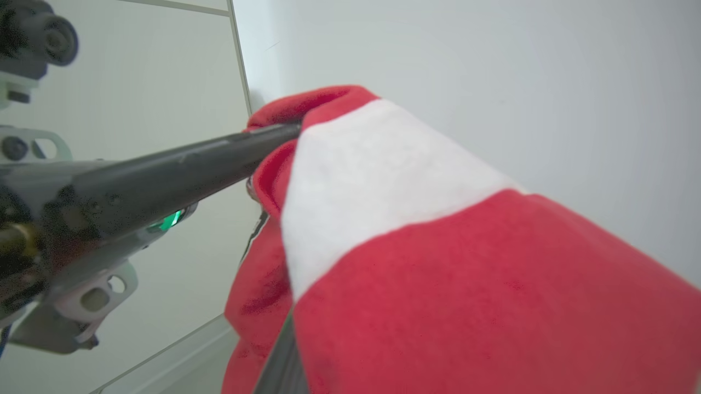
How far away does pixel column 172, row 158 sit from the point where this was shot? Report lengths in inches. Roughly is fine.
4 inches
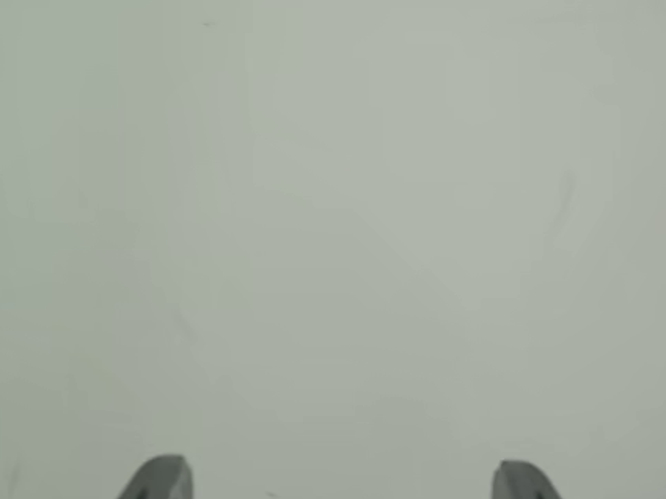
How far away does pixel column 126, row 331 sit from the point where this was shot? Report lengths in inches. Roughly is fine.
27 inches
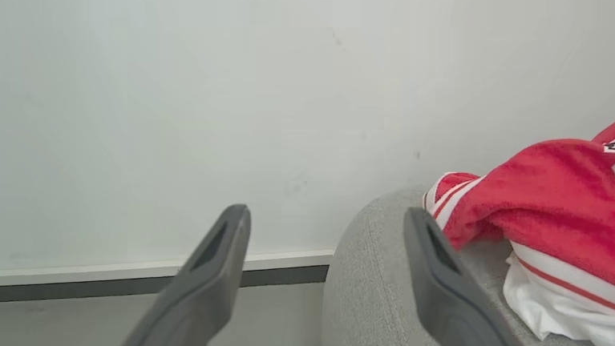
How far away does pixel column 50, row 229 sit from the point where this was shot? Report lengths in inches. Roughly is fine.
25 inches
